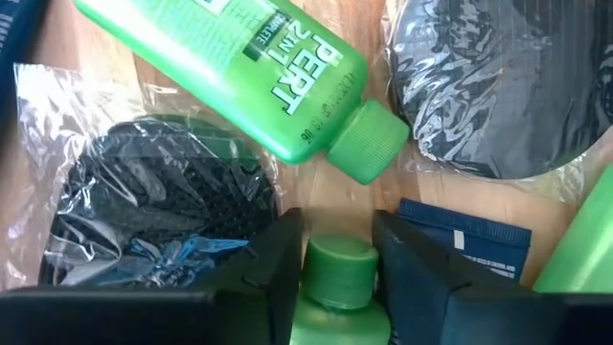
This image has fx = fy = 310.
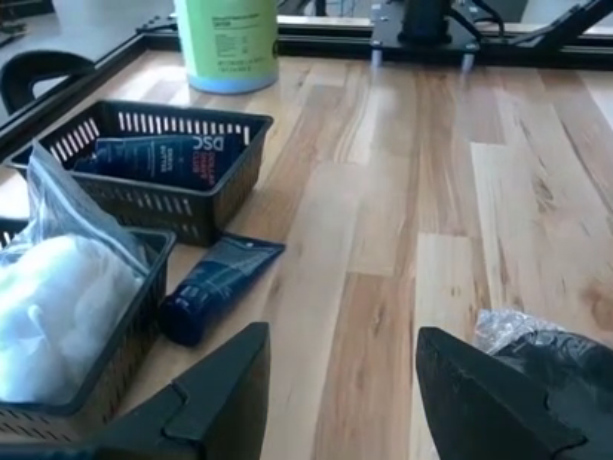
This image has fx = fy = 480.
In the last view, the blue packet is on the left.
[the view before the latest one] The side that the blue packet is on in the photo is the right.
